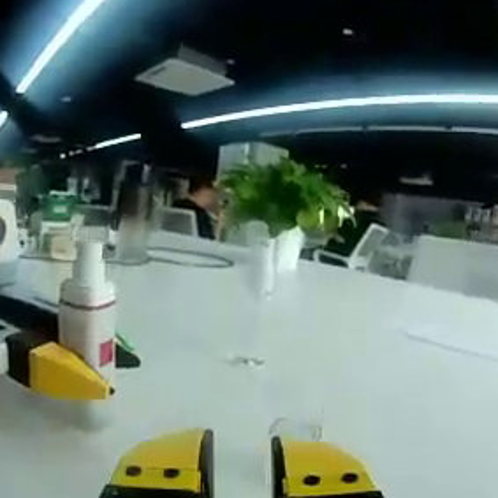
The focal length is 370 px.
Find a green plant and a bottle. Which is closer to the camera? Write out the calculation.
Green plant: pixel (284, 192), depth ≈ 95.6 cm
Bottle: pixel (85, 292), depth ≈ 18.9 cm
Compare the depths: 18.9 < 95.6
Closer: bottle
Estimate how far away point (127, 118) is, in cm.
518.8
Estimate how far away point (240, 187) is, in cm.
97.5
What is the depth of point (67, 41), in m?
3.193
